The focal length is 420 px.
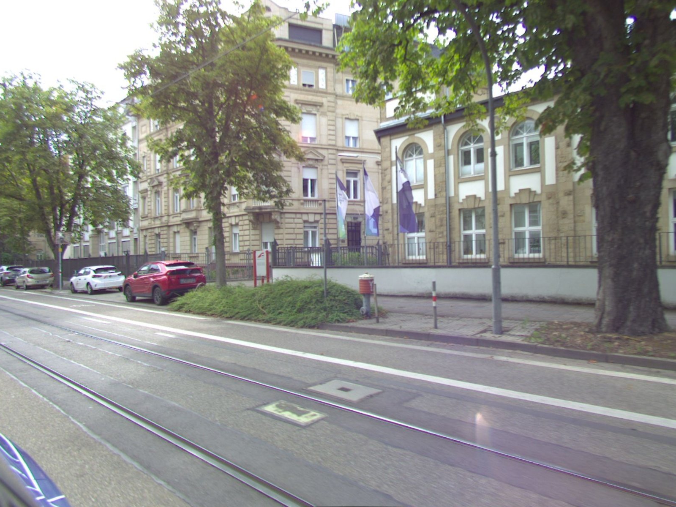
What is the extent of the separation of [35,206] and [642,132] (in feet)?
103

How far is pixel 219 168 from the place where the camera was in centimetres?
1416

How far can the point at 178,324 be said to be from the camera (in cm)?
1140

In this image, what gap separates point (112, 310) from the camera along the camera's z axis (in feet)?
52.3

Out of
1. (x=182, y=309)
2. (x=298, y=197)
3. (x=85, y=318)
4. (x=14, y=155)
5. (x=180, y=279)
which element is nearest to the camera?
(x=85, y=318)

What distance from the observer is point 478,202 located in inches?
736

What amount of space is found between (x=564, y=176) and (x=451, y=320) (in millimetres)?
10207

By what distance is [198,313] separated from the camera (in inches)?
532

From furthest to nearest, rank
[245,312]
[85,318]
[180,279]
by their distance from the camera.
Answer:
[180,279], [85,318], [245,312]

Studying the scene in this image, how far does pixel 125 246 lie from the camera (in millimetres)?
45486

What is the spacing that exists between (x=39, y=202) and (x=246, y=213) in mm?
12718

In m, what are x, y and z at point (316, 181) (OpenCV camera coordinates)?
(-1.52, -5.13, 30.75)

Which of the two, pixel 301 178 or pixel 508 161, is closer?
pixel 508 161

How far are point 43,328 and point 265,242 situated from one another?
64.3 feet

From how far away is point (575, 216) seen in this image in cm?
1601

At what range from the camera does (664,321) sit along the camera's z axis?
6.28 metres

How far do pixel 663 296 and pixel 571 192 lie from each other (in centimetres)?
1097

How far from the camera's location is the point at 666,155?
6.08 metres

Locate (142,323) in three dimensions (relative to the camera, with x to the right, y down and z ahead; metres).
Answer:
(-5.37, 1.86, 11.87)

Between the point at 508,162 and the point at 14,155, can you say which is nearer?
the point at 508,162

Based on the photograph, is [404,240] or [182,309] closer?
[182,309]

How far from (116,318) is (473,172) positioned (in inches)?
602

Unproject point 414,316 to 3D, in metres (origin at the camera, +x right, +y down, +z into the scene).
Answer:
(1.92, 1.53, 10.44)
